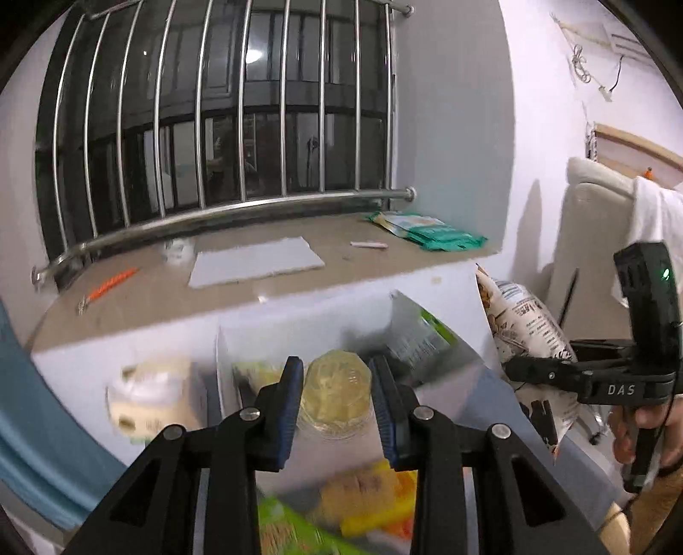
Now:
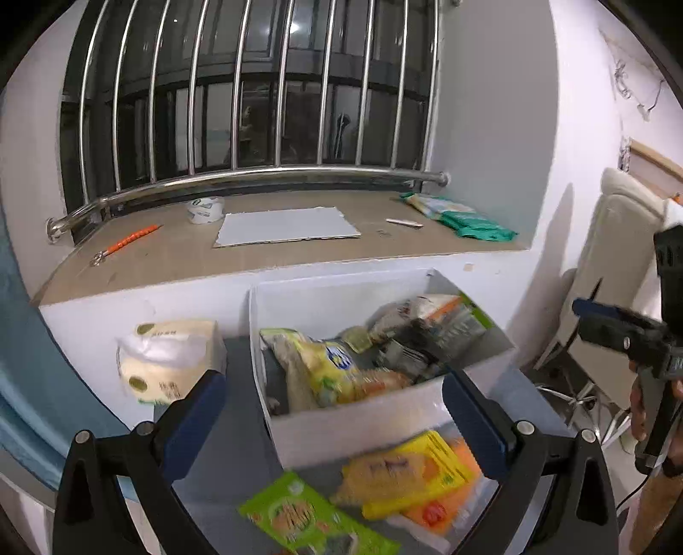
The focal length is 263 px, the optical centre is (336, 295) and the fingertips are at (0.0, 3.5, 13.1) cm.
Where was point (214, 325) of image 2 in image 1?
[190, 364]
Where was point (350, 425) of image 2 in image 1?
[322, 449]
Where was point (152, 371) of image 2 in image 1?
[138, 410]
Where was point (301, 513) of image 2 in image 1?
[284, 535]
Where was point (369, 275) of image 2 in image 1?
[333, 303]
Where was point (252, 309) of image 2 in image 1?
[219, 350]
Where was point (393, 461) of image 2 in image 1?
[365, 479]
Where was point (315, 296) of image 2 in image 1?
[281, 330]
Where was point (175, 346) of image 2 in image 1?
[156, 387]
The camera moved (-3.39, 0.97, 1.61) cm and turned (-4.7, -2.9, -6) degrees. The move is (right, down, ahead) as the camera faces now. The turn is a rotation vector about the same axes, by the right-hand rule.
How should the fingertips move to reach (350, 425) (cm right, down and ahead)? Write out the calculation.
In image 1: (322, 449)
Lens distortion: too large to triangulate
Depth ~ 20.6 cm
Right of the camera ~ 1.2 cm
Down from the camera ~ 11.2 cm
From the fingertips = (right, down, depth) - fingertips = (1.2, 11.2, 20.6) - (0.0, 3.5, 13.1) = (1.2, 7.7, 7.5) cm
Between the fingers? no
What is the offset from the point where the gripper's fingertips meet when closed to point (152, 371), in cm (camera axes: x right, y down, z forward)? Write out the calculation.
In image 1: (138, 410)
Lens distortion: too large to triangulate
Depth ~ 24.3 cm
Right of the camera ~ -21.6 cm
Down from the camera ~ 8.8 cm
From the fingertips = (right, down, depth) - fingertips = (-21.6, 8.8, 24.3) - (0.0, 3.5, 13.1) = (-21.6, 5.3, 11.2) cm
Between the fingers? no
